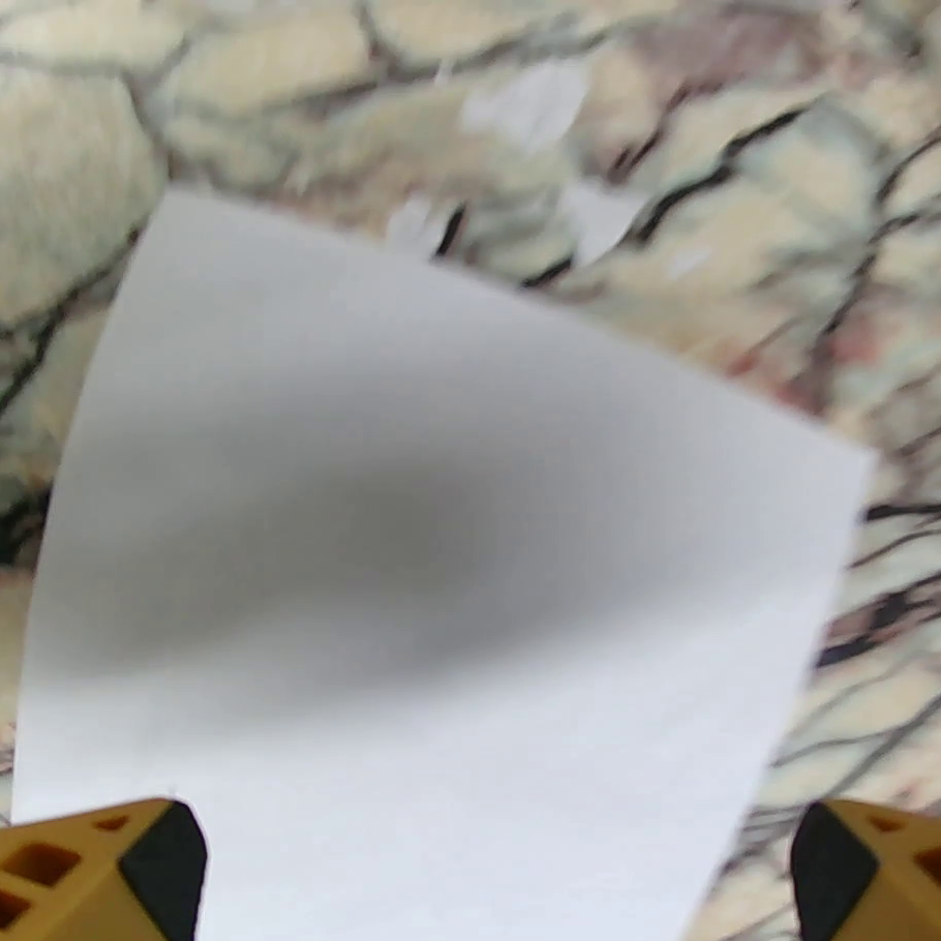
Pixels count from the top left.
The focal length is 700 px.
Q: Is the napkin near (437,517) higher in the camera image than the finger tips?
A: yes
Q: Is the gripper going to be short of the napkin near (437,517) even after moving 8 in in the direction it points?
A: no
